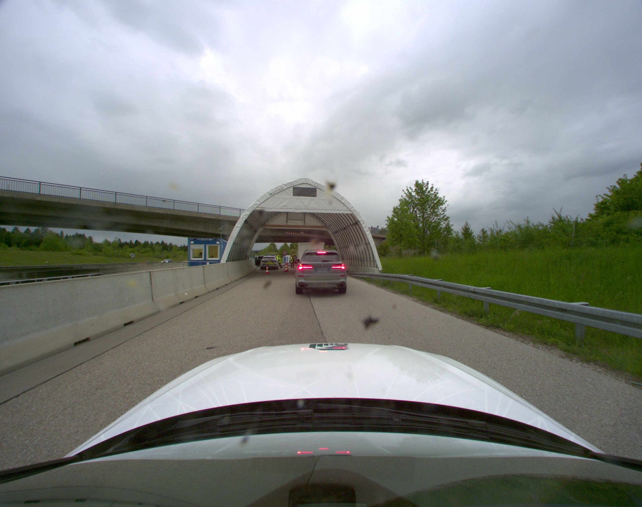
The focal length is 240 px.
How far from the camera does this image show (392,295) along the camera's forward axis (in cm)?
888

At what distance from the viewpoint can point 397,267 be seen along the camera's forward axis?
15292 mm

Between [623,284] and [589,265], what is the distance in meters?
1.82

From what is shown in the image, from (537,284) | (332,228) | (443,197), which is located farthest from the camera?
(443,197)

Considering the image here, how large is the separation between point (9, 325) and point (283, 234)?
34.5 metres

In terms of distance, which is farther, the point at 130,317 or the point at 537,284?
the point at 537,284

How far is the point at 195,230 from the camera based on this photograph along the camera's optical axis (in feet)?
99.2

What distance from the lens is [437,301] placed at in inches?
303

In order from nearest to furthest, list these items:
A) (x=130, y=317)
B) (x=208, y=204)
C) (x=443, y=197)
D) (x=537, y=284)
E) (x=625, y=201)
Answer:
(x=130, y=317) < (x=537, y=284) < (x=625, y=201) < (x=208, y=204) < (x=443, y=197)

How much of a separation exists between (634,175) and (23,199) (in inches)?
1753

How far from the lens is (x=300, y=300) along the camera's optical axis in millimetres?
7938

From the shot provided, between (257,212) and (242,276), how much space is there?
211 inches

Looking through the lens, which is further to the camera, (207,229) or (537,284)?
(207,229)

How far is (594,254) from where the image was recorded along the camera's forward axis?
23.4ft

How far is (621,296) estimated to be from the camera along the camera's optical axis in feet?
17.0

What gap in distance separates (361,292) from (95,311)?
7890 millimetres

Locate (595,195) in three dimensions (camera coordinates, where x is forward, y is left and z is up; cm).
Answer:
(1459, -1638, 337)

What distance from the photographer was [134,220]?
26653mm

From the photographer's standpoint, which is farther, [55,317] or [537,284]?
[537,284]

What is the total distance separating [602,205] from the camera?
1440 centimetres

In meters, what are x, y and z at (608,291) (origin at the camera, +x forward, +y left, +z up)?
(5.46, -6.44, -0.88)

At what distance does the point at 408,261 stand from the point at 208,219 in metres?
25.0

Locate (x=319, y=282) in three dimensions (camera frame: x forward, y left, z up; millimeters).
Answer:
(8585, 209, -1056)
